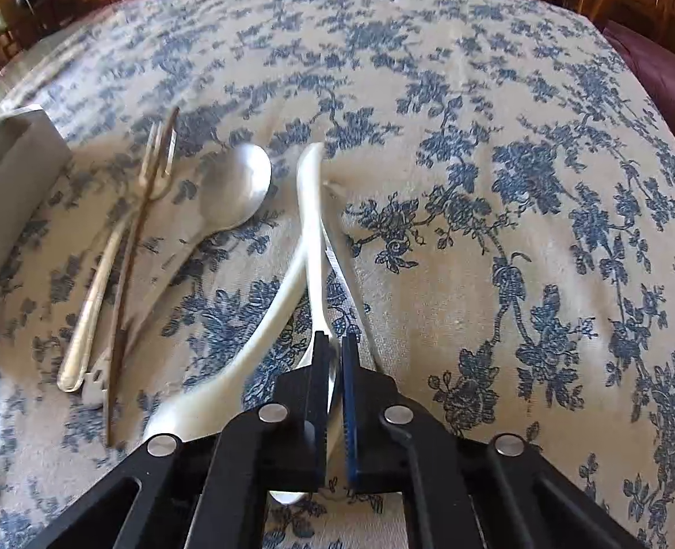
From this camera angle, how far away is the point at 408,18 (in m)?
0.31

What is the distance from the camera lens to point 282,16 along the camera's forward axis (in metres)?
0.33

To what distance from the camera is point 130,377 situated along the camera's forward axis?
144 millimetres

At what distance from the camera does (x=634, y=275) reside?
150mm

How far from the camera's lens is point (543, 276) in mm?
156

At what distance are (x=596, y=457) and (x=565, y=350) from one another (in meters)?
0.05

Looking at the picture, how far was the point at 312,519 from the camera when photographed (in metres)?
0.11

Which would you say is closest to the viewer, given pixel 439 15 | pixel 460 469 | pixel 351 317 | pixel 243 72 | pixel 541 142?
pixel 460 469

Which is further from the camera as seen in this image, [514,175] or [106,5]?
[106,5]

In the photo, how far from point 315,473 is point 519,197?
17.7cm

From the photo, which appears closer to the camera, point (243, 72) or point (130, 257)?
point (130, 257)

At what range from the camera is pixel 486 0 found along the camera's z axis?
13.98 inches

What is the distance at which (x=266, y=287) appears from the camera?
163mm

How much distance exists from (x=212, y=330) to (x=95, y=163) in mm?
189

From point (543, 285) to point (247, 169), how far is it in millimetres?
163

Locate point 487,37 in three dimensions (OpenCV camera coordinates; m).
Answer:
(0.159, -0.245, 0.285)

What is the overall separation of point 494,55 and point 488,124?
0.13m

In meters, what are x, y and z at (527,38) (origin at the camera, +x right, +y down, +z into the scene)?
(0.215, -0.261, 0.290)

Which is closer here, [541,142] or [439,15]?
[541,142]

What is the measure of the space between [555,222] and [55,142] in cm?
36.6

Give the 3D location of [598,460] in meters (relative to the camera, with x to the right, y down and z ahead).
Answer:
(0.116, 0.085, 0.110)

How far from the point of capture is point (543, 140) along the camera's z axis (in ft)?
0.67

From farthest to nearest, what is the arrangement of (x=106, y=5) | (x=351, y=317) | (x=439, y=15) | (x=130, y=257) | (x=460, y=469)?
(x=106, y=5) > (x=439, y=15) > (x=130, y=257) > (x=351, y=317) > (x=460, y=469)
